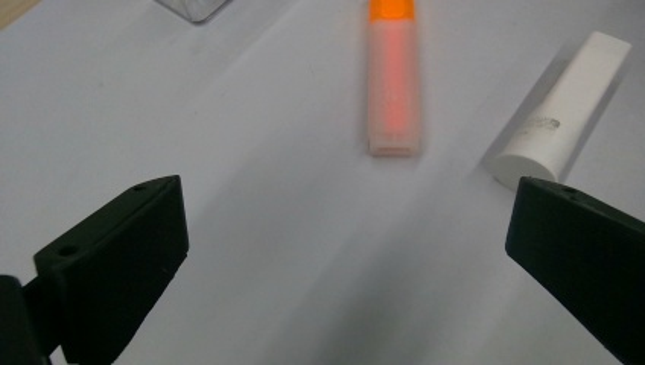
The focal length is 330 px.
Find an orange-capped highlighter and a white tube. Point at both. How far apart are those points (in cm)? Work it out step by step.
Orange-capped highlighter: pixel (393, 98), depth: about 16.8 cm
White tube: pixel (534, 155), depth: about 13.8 cm
Difference in the image plane: about 6.2 cm
Depth difference = 16.8 - 13.8 = 3.0 cm
Distance = sqrt(difference in the image plane^2 + depth difference^2) = sqrt(6.2^2 + 3.0^2) = 6.9 cm
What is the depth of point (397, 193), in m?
0.165
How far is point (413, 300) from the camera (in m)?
0.145
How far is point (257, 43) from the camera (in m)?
0.213
